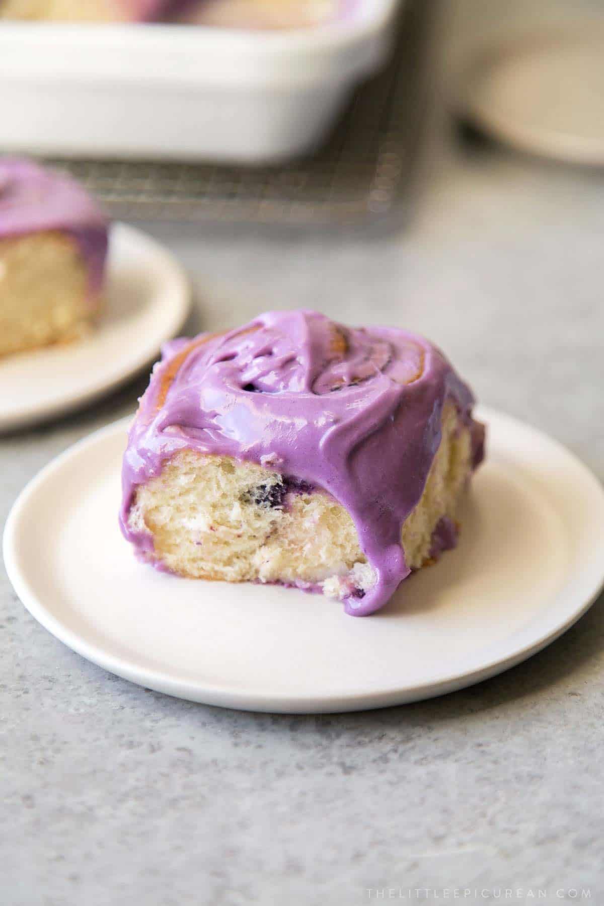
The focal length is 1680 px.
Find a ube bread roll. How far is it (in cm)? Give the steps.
Location: (300, 457)
Endpoints: (123, 468), (482, 447)
Span in pixels = √((482 − 123)² + (468 − 447)²) = 360 px
Real span ≈ 10.0 cm
Depth = focal length × real span ÷ span in pixels = 1680 × 10.0 ÷ 360 = 46.7 cm
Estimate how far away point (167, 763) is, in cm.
43.1
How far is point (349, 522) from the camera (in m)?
0.463
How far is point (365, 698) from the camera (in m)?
0.431
